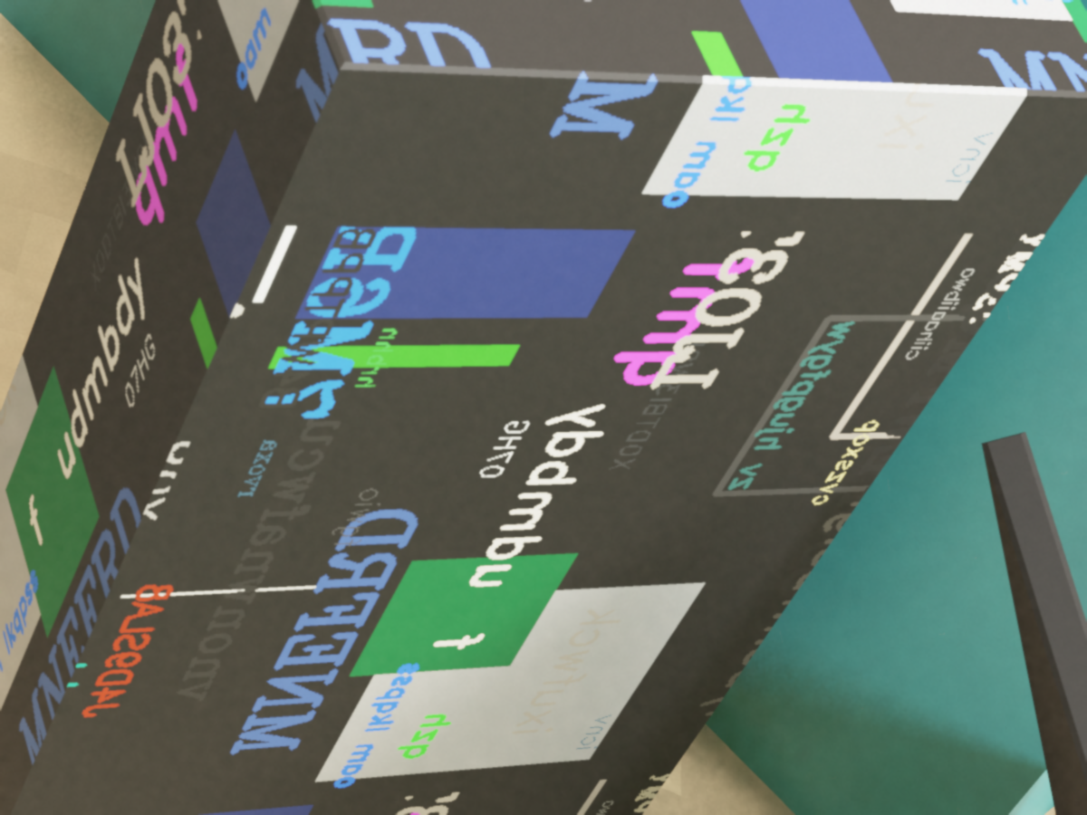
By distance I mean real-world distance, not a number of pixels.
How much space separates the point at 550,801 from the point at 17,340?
0.166m

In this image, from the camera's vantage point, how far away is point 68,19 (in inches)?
30.07

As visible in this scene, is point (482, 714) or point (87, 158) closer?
point (482, 714)

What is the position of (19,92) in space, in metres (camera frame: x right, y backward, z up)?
(-0.129, -0.764, 0.077)

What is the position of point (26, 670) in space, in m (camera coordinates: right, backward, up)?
(-0.097, -0.580, -0.049)

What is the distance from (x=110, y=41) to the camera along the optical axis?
0.756 meters

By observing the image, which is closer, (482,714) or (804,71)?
(804,71)

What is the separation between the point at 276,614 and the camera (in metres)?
0.565

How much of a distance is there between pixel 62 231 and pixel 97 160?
7.83 inches

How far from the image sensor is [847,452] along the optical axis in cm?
58.5

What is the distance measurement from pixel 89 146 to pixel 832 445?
254mm

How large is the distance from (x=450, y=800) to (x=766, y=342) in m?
0.145

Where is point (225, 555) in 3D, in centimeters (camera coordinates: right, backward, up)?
(-5.6, -54.4, -2.6)

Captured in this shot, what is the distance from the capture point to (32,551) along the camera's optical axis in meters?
0.576

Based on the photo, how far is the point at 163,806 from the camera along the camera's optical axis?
60.6 cm

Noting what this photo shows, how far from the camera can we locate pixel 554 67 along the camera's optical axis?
0.472 metres

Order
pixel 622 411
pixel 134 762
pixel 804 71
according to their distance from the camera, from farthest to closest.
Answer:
pixel 134 762 > pixel 622 411 > pixel 804 71

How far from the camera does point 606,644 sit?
61.2cm

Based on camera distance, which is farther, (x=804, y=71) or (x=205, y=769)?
(x=205, y=769)

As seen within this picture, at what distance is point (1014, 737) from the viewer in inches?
25.65

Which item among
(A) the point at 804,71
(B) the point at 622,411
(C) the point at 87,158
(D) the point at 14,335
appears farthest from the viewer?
(C) the point at 87,158

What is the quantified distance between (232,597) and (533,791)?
0.119 m

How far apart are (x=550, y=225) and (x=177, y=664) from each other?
4.81 inches
